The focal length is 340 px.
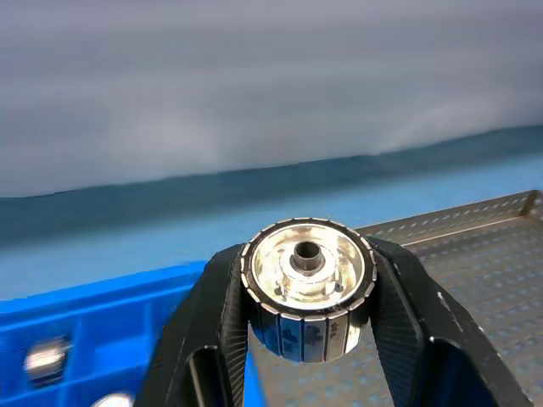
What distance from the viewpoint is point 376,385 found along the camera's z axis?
0.266 meters

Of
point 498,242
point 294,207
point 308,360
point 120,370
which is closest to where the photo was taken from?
point 308,360

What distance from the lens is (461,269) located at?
1.207ft

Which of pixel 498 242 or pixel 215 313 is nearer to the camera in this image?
pixel 215 313

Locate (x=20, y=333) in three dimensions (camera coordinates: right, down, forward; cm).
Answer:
(-20.8, 10.7, 27.7)

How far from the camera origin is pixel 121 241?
0.450 m

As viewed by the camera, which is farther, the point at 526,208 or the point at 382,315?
the point at 526,208

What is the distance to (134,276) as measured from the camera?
0.303 metres

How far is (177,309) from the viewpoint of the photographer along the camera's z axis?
0.067 metres

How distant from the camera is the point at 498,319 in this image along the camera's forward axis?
310 millimetres

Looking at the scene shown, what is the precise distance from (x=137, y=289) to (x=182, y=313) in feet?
0.852

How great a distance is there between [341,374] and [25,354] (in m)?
0.256

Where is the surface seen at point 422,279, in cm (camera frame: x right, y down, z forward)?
(3.2, 1.6, 7.0)

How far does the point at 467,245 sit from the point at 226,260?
1.323 feet

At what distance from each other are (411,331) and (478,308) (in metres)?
0.324

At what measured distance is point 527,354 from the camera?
0.279 meters

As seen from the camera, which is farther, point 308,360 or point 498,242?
point 498,242

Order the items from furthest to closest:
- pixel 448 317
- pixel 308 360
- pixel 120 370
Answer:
pixel 120 370
pixel 308 360
pixel 448 317

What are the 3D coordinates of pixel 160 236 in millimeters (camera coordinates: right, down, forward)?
(-149, 44, 455)

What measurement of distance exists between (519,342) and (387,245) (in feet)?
0.976

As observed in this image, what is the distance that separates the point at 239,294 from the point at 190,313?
16 millimetres

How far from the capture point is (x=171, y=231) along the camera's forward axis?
0.464 metres

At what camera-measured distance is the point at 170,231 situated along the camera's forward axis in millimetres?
464
